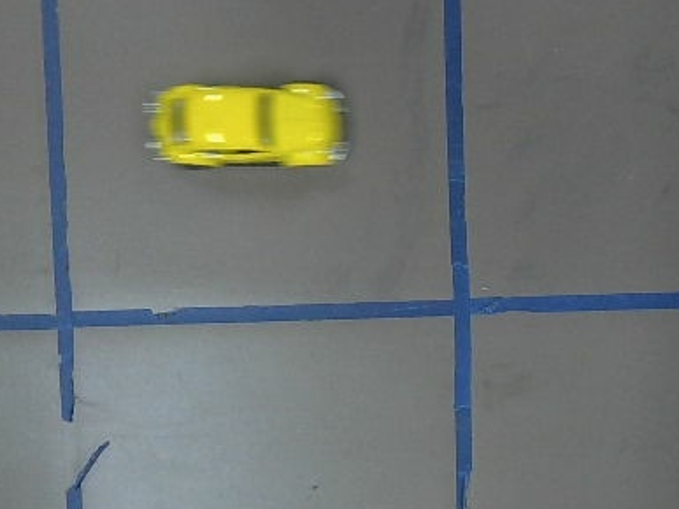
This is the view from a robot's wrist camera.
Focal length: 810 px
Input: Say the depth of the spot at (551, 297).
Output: Approx. 49.0 cm
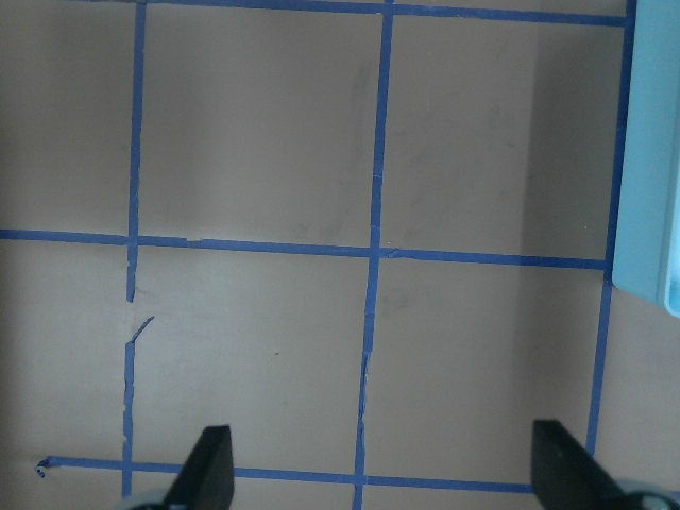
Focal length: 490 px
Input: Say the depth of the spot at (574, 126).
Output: Approx. 49.1 cm
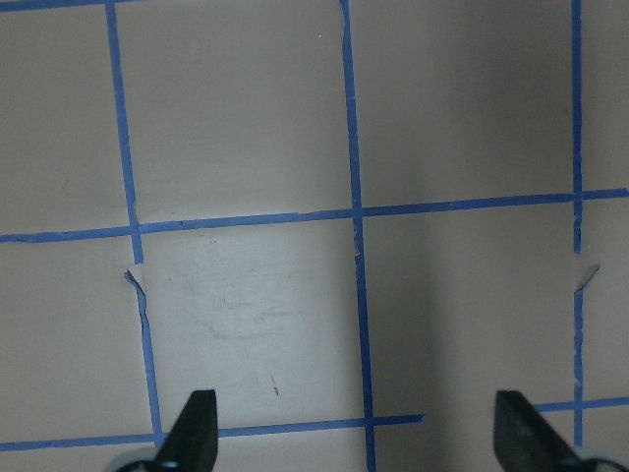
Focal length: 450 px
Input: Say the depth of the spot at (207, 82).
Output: Approx. 47.8 cm
